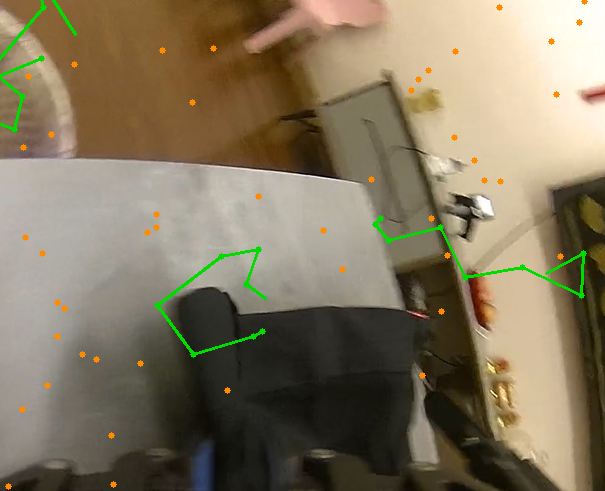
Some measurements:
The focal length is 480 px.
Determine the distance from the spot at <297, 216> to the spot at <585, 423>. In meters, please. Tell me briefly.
About 1.88 meters apart.
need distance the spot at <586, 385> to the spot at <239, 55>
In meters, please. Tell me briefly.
1.83 meters
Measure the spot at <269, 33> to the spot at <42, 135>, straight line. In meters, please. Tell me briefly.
1.49 meters or so.
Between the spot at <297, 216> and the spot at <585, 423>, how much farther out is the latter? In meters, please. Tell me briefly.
Approximately 1.27 meters.
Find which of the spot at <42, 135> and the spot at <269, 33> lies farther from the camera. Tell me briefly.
The more distant is the spot at <269, 33>.
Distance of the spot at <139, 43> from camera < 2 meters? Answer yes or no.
Yes
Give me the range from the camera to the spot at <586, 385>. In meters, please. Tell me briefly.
Approximately 1.61 meters.
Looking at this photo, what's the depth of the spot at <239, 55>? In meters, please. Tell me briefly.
Roughly 1.64 meters from the viewpoint.
